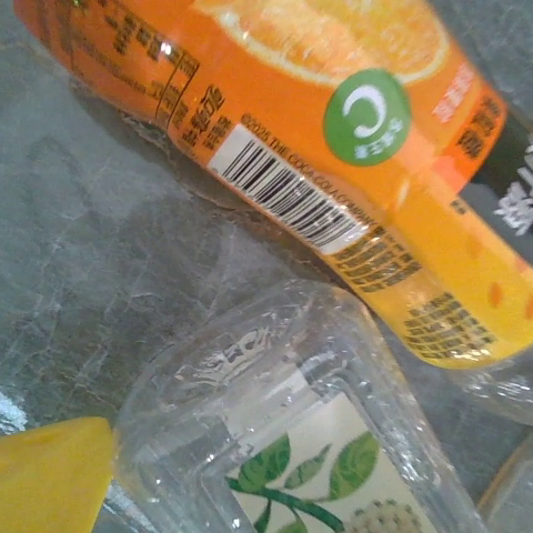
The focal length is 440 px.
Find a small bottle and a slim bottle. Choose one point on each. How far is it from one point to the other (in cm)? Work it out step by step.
Small bottle: pixel (277, 422), depth ≈ 7.8 cm
Slim bottle: pixel (349, 119), depth ≈ 7.7 cm
Gap in the image plane ≈ 5.5 cm
Depth gap = 7.8 - 7.7 = 0.1 cm
Straight-line distance = sqrt(gap in the image plane^2 + depth gap^2) = sqrt(5.5^2 + 0.1^2) = 5.5 cm
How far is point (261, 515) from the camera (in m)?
0.077
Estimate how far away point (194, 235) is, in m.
0.124
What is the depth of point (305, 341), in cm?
8.6
